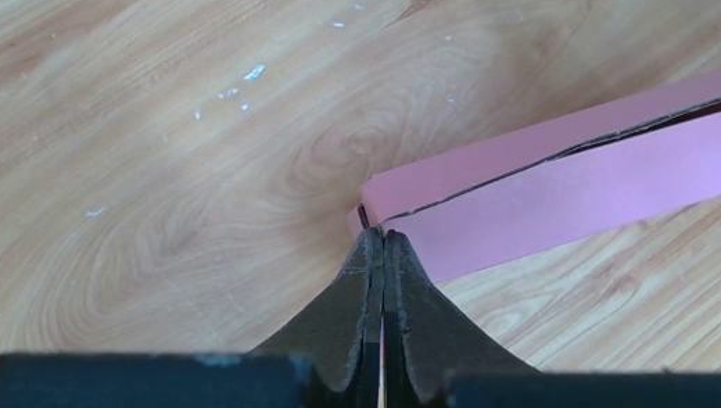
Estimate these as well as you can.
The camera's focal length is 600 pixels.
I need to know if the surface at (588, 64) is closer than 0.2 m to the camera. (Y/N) N
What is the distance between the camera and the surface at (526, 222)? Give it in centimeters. around 15.5 cm
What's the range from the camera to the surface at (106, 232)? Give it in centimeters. around 23.0 cm
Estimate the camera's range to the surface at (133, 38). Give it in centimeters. around 22.9 cm
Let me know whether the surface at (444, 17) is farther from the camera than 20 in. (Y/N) N
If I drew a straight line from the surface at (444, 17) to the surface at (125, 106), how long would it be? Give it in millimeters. around 129 mm
